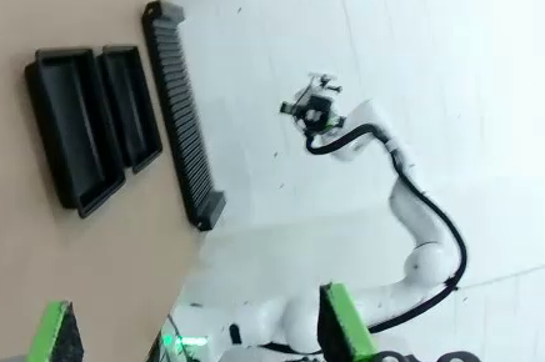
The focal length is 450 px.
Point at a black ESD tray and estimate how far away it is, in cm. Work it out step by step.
Position in the image: (64, 80)
Endpoints: (55, 50), (97, 208)
Apparent size = sqrt((97 - 55)^2 + (208 - 50)^2) = 163 px
True size: about 18.9 cm
Depth = focal length * true size / apparent size = 450 * 18.9 / 163 = 52.2 cm
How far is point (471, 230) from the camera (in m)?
1.947
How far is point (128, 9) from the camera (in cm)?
78.2
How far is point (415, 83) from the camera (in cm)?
191.8
